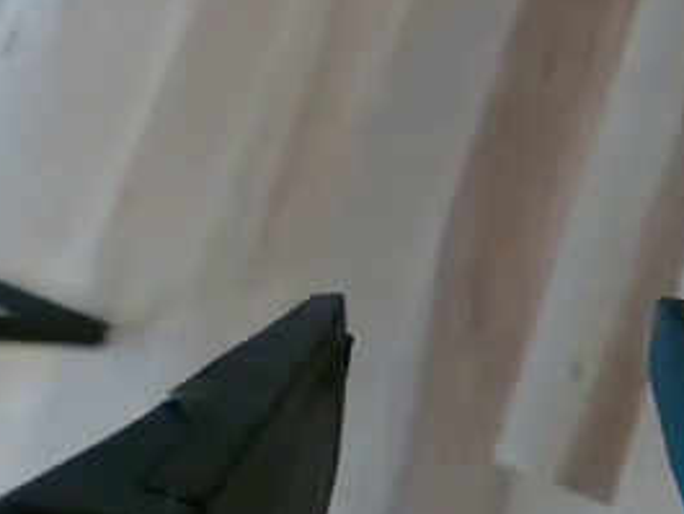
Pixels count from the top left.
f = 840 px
Distance from camera: which is greater, pixel 197,409 or pixel 602,78? Pixel 602,78.
Given pixel 502,176 and pixel 101,60, return the one closer to the camera. Pixel 502,176.
how far apart pixel 197,409 and pixel 442,471 24.4 centimeters.
In this picture, how far from the camera is pixel 305,344? 9.0 centimeters.
